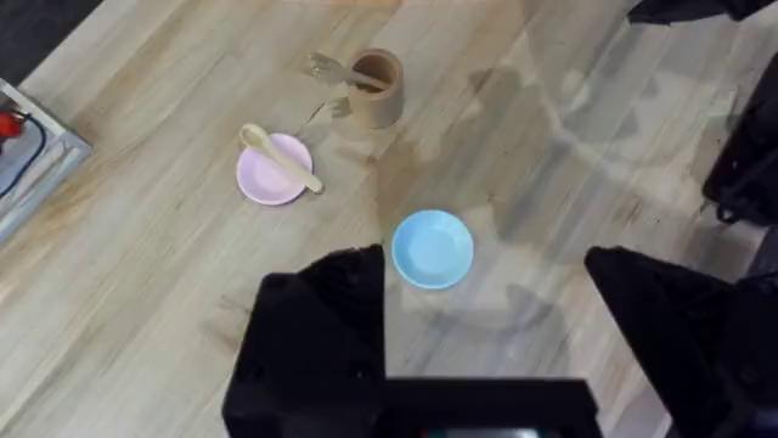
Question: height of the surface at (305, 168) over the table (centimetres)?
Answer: Measured up from the table, the surface at (305, 168) is at 1.5 cm.

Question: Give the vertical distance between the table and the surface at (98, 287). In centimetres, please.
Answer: The surface at (98, 287) is 0.0 cm above the table.

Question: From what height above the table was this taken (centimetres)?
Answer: The camera is 43.3 cm above the table.

